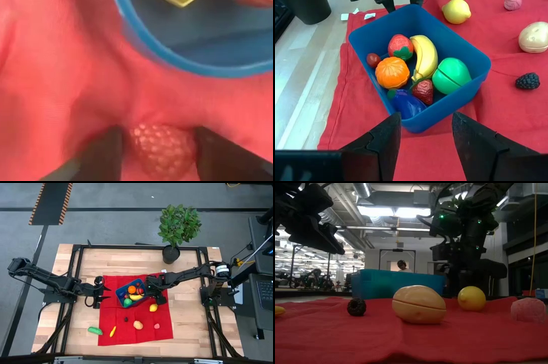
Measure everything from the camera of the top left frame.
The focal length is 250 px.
Prompt: gap between jaw tips and the red raspberry at (162, 150), in mm?
Response: 10 mm

